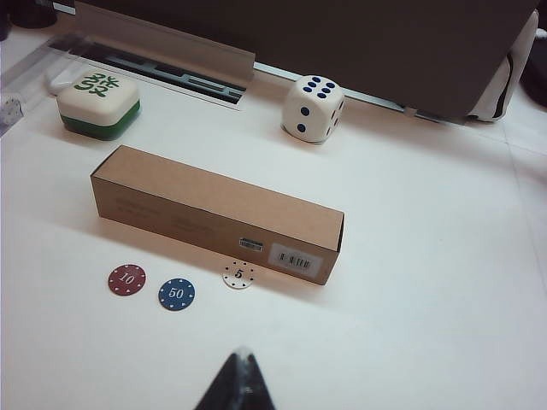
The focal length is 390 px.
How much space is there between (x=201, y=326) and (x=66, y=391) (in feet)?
0.431

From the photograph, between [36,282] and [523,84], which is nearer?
[36,282]

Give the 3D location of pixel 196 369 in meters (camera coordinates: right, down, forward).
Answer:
(-0.081, 0.162, 0.382)

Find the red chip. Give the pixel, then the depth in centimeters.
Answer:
(126, 279), 43.2 centimeters

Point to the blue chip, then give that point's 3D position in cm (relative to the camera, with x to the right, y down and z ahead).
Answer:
(176, 294), at (-11.3, 10.0, 43.0)

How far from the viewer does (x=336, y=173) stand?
2.041 ft

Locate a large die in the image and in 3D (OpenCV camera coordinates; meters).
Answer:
(313, 108), at (0.055, -0.151, 0.618)

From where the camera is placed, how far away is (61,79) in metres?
0.633

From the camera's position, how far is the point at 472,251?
1.824ft

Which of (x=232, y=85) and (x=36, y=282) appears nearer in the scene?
(x=36, y=282)

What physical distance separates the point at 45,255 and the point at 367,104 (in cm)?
61.8

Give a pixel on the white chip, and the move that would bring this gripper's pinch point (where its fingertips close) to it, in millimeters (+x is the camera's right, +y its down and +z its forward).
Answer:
(238, 274), offset (-38, 47, 366)

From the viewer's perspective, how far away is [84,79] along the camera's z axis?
1.872ft

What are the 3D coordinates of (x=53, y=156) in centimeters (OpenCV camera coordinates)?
(-31.1, -6.5, 54.0)

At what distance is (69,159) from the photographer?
21.32 inches

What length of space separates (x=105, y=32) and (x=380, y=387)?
786mm

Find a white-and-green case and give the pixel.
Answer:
(98,104)

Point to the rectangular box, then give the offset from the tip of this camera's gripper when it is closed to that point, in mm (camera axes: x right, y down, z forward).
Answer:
(214, 212), offset (-63, -28, 339)

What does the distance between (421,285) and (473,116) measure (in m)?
0.474

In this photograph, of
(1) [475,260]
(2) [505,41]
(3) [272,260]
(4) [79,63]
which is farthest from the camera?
(4) [79,63]

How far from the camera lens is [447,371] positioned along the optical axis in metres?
0.425

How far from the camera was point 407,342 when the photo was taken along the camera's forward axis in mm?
442

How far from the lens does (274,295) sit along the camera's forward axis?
1.484 ft
